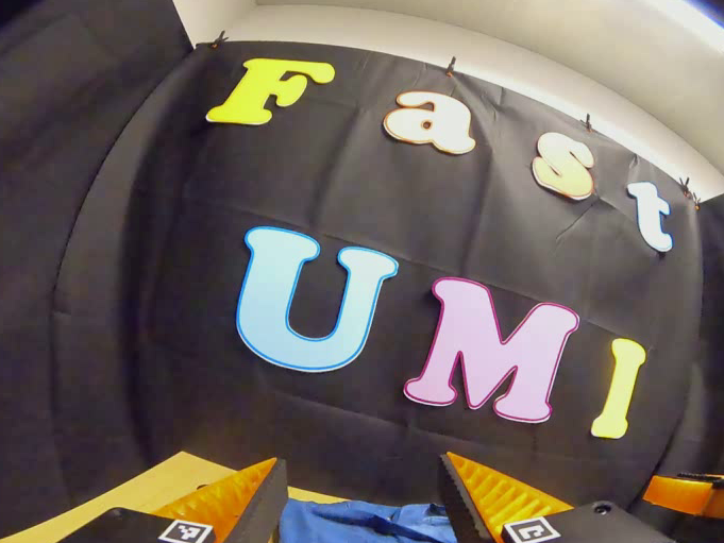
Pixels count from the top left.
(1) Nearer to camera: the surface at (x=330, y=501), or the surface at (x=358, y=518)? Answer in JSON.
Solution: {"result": "surface at (x=358, y=518)"}
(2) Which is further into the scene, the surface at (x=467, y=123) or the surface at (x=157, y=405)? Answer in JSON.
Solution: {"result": "surface at (x=467, y=123)"}
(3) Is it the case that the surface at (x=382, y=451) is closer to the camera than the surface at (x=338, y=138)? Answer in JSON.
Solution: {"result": true}
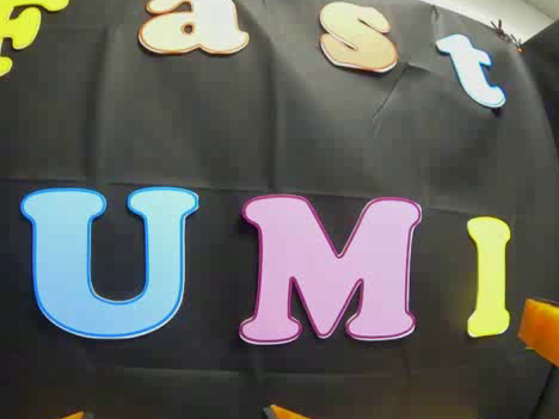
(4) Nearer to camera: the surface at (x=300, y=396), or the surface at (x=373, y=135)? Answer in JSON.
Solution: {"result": "surface at (x=300, y=396)"}
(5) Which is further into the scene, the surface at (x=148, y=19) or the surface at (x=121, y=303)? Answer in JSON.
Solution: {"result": "surface at (x=148, y=19)"}
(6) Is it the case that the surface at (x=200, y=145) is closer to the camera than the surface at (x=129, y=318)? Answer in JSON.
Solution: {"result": false}
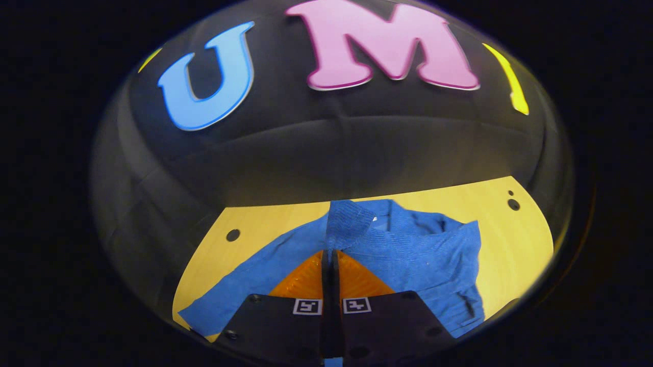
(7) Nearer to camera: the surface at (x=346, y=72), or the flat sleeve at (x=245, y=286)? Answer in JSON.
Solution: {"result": "surface at (x=346, y=72)"}
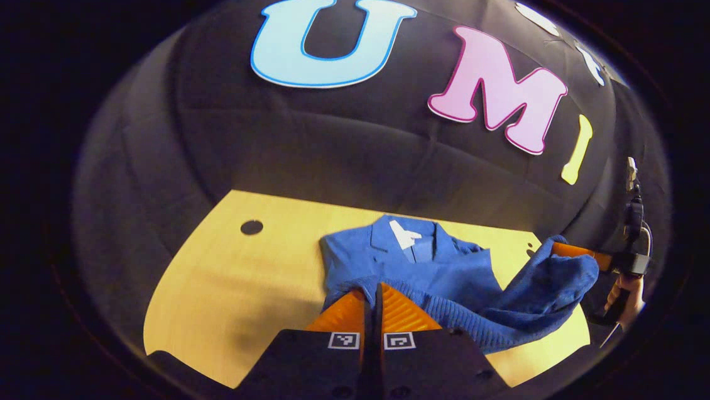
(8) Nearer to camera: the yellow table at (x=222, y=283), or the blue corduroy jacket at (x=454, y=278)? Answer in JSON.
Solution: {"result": "yellow table"}
